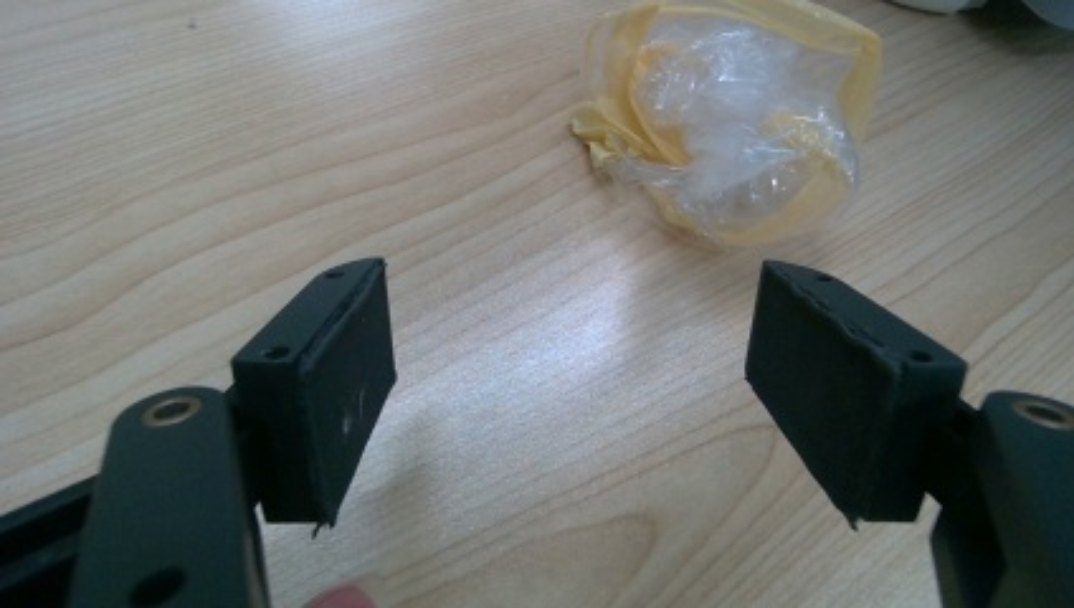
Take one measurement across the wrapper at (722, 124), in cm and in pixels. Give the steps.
Physical size ≈ 8.3 cm
Endpoints: (571, 124), (865, 124)
Apparent size = 865 - 571 = 294 px
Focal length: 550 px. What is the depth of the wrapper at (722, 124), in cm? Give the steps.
Distance from the camera = focal length · physical size / apparent size = 550 · 8.3 / 294 = 15.5 cm
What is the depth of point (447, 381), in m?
0.14
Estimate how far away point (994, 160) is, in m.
0.19
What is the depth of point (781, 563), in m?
0.12
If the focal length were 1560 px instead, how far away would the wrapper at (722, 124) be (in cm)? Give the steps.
Distance from the camera = focal length · physical size / apparent size = 1560 · 8.3 / 294 = 44.0 cm
